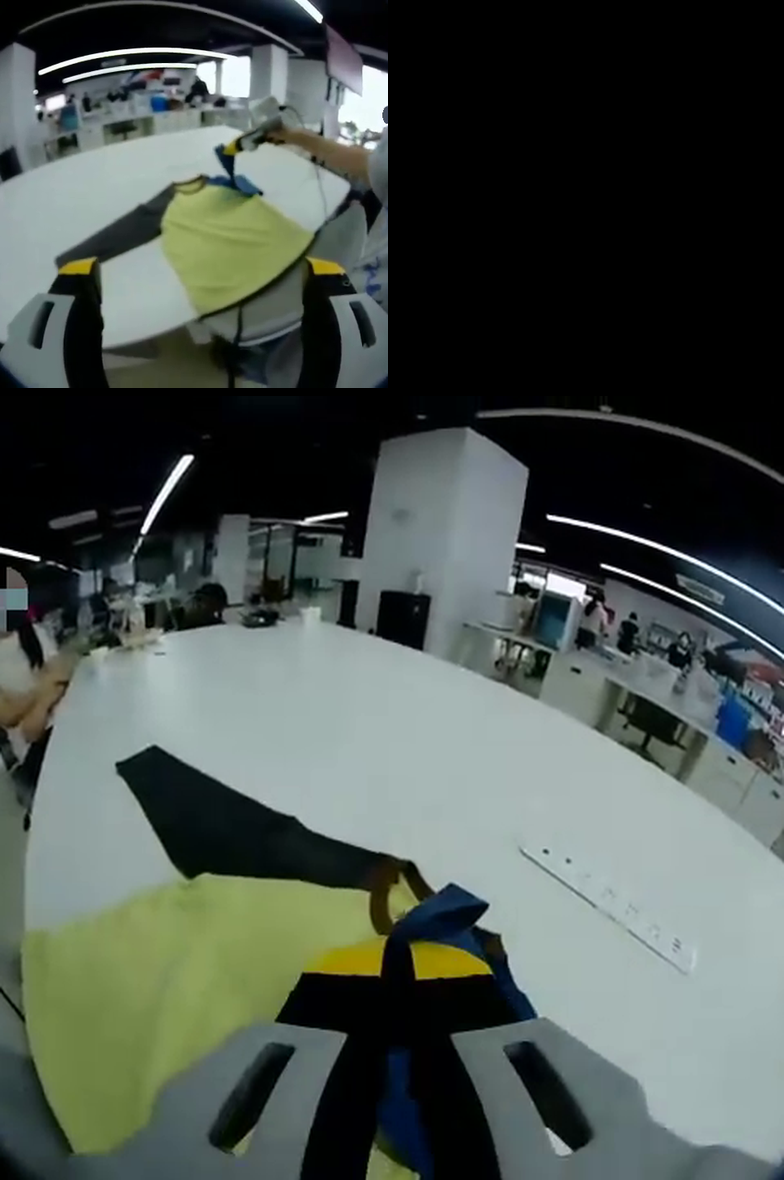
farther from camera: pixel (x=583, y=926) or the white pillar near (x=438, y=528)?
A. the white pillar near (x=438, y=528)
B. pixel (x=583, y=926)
A
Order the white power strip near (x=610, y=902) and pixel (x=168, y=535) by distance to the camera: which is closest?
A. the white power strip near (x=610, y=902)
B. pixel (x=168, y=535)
A
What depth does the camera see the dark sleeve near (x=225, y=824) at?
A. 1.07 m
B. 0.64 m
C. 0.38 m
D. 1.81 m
C
